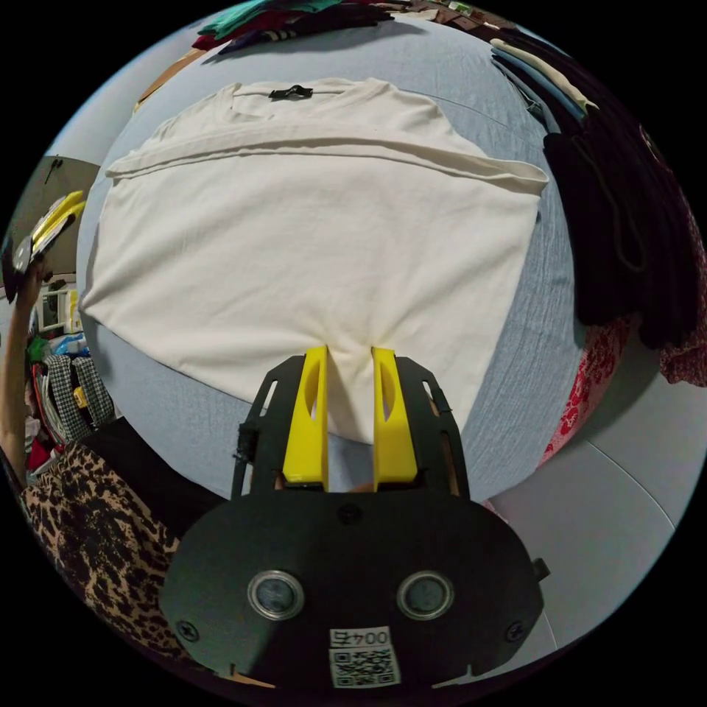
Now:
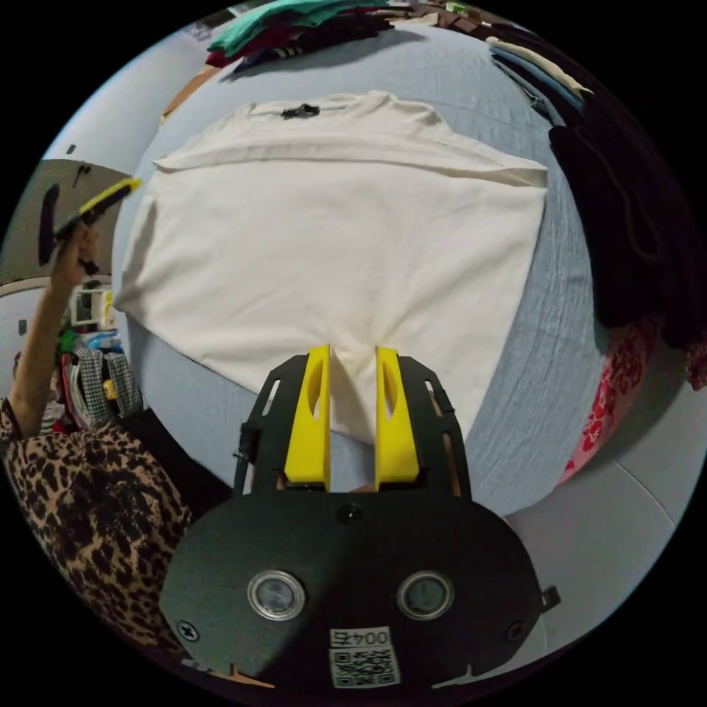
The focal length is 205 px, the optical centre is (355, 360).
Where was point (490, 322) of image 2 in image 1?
[483, 322]
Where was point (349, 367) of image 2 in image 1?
[345, 368]
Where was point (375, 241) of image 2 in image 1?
[375, 238]
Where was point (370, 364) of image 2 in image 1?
[367, 365]
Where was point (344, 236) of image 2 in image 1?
[340, 230]
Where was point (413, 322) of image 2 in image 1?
[412, 323]
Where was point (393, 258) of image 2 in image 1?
[393, 257]
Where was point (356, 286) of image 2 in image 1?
[354, 284]
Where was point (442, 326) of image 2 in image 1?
[439, 326]
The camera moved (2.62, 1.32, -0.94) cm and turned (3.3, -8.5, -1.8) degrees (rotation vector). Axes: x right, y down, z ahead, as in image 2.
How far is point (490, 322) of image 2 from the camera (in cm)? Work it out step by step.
In image 1: (483, 322)
Lens distortion: too large to triangulate
Depth: about 17.4 cm
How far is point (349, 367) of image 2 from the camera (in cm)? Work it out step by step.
In image 1: (345, 368)
Lens distortion: small
With the camera's turn undone = (345, 368) rotated by (-3.3, 8.5, 1.8) degrees = (375, 380)
Disparity in x = 375 - 349 = 26 px
Pixels from centre = 375 - 355 = 20 px
Depth = (focal length * move right - pixels from centre * move ahead) / disparity = (205 * 2.62 - 20 * (-0.94)) / 26 = (537.1 - (-18.8)) / 26 = 555.9 / 26 = 21.4 cm
